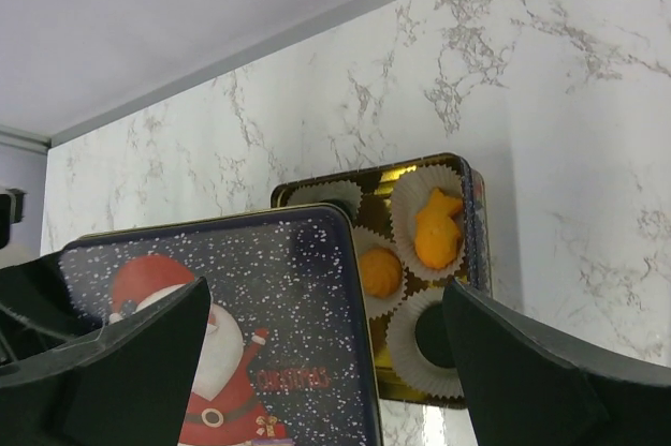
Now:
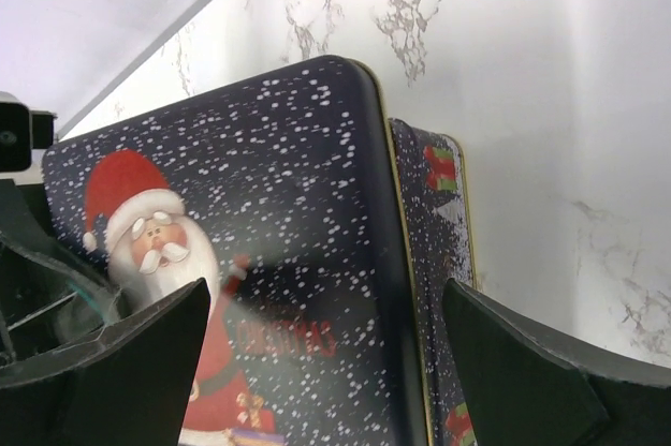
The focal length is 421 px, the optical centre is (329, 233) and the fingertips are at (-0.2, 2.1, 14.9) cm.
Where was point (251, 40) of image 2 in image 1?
[314, 87]
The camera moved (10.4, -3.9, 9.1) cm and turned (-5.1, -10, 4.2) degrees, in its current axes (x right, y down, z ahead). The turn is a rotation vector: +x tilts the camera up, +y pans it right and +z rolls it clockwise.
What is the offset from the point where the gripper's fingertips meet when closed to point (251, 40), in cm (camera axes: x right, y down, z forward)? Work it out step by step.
Same point in image 1: (314, 87)
Lens distortion: small
With the camera's turn undone = (314, 87) rotated by (5.1, 10, -4.2) degrees = (376, 41)
Disparity in x = 376 - 251 = 125 px
Pixels from centre = 376 - 329 = 47 px
Depth = (focal length * move right - pixels from centre * move ahead) / disparity = (421 * 10.4 - 47 * 9.1) / 125 = (4378.4 - 427.7) / 125 = 3950.7 / 125 = 31.6 cm
Right of the camera ≈ -5.9 cm
Down from the camera ≈ -14.7 cm
Offset = (right, down, depth) - fingertips = (-5.9, -14.7, 31.6) - (-0.2, 2.1, 14.9) = (-5.7, -16.8, 16.7) cm
Is that point where the fingertips would close? no
